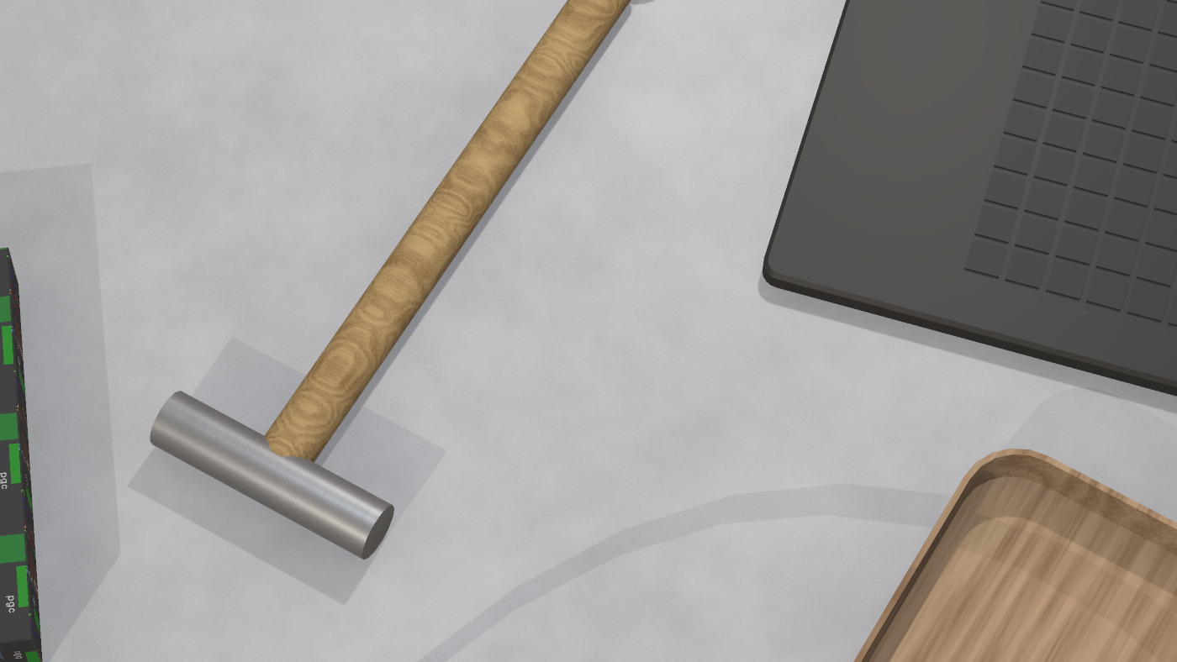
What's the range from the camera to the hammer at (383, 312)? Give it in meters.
~1.52 meters
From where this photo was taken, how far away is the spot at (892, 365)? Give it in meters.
~1.54 meters
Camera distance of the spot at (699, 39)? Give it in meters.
~1.62 meters
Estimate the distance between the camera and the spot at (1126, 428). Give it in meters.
~1.53 meters
